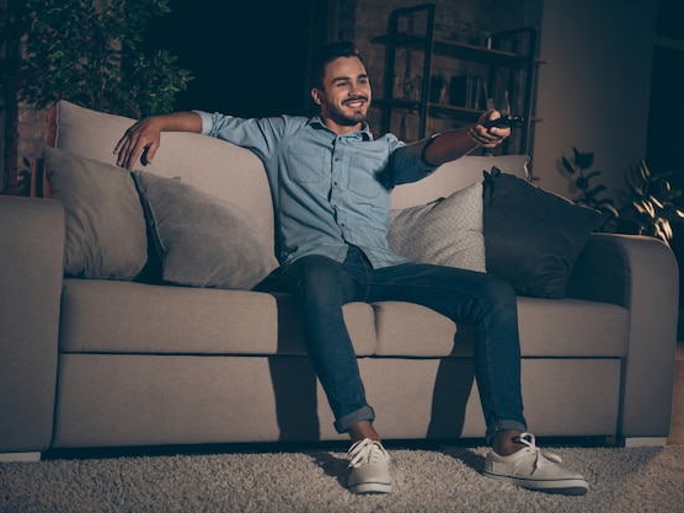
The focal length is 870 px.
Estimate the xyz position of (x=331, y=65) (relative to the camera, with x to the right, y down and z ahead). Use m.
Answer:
(-0.03, -0.60, 2.76)

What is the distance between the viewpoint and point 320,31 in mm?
5722

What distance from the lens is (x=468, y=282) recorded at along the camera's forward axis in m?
2.25

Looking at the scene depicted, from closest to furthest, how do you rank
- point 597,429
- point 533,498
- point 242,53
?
point 533,498 < point 597,429 < point 242,53

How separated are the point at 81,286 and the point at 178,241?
30cm

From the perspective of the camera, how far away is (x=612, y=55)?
649 cm

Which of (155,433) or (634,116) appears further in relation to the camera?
(634,116)

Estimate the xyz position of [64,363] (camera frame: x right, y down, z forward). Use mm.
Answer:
(-641, 247, 2009)

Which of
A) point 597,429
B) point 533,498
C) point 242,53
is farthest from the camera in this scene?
point 242,53

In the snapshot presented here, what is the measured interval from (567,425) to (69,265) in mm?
1443

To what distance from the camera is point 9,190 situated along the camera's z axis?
4.54 metres

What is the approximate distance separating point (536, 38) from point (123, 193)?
4697 mm

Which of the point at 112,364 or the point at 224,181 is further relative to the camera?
the point at 224,181

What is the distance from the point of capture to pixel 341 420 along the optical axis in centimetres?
198

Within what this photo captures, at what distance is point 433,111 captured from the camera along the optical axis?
6104mm

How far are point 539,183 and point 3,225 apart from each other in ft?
16.2

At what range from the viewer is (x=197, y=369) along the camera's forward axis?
2.12m

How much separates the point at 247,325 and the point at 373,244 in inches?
22.5

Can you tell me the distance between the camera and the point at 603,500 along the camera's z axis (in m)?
1.95

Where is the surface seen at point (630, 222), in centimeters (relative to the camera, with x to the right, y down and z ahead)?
(183, -22, 554)

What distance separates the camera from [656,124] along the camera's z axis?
270 inches

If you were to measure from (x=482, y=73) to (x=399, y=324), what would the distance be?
15.0ft

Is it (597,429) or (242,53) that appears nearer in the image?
(597,429)
